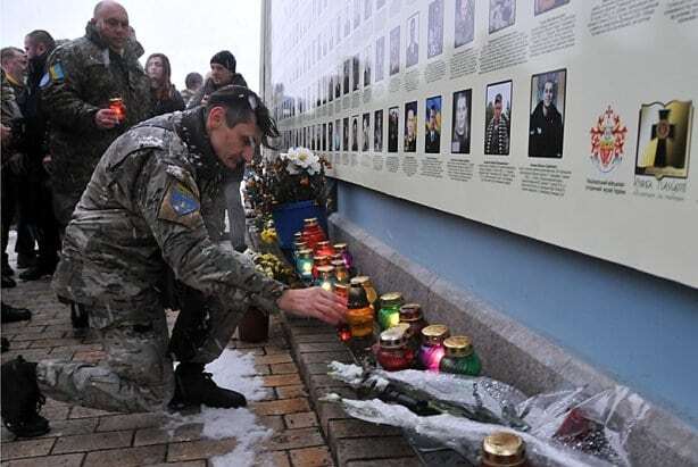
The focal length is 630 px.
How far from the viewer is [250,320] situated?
3613mm

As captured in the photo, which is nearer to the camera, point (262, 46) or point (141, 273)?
point (141, 273)

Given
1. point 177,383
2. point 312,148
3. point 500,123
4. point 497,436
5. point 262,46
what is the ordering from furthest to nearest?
point 262,46
point 312,148
point 177,383
point 500,123
point 497,436

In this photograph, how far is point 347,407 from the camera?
6.49ft

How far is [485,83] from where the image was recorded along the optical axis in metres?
2.27

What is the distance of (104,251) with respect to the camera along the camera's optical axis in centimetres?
247

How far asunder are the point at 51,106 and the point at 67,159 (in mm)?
373

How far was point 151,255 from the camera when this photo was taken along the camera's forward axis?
255 centimetres

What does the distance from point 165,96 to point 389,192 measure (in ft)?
11.4

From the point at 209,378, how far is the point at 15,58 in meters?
4.13

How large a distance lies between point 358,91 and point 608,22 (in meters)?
2.64

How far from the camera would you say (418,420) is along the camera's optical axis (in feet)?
5.87

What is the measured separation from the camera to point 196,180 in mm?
2443

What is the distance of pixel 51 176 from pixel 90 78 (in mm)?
767

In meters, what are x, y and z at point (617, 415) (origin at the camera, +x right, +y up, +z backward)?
(0.69, -0.47, -1.62)

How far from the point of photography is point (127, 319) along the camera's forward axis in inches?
98.6

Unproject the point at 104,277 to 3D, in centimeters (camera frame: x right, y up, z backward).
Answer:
(-96, -17, -248)

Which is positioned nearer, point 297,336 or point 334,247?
point 297,336

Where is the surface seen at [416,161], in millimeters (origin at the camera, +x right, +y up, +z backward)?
(324, 343, -3018)

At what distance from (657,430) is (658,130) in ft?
2.34

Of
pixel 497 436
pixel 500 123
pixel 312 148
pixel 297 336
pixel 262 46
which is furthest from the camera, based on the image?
pixel 262 46

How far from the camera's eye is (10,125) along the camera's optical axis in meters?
4.84

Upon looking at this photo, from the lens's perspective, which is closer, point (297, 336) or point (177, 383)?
point (177, 383)
